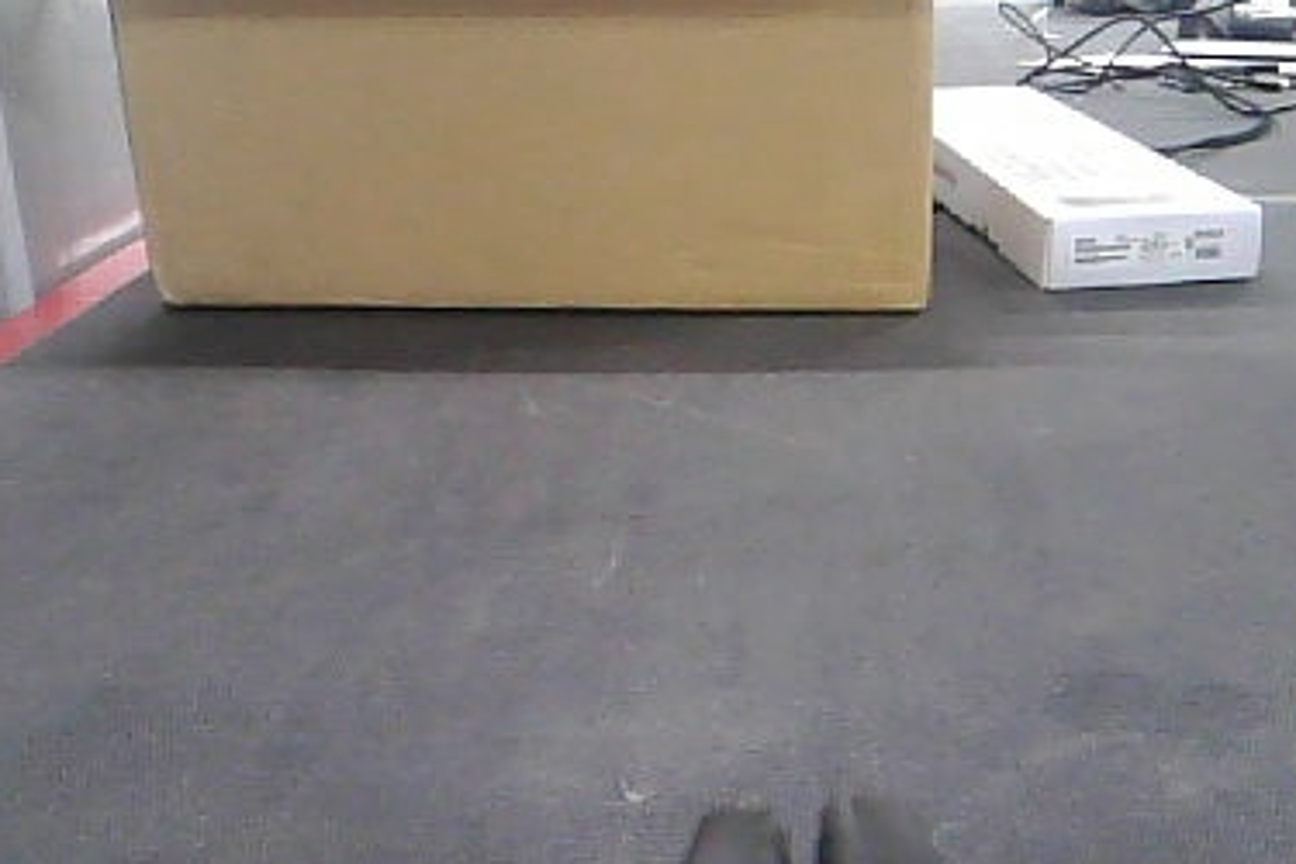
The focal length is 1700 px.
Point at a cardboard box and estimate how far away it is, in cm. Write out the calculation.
Pixel: (423, 84)
Endpoints: (126, 84), (931, 84)
Apparent span = 931 - 126 = 805 px
Actual span ≈ 44.5 cm
Depth = focal length × actual span / apparent span = 1700 × 44.5 / 805 = 94.0 cm
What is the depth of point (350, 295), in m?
0.999
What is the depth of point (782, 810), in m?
0.479
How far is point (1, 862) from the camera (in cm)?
45.9
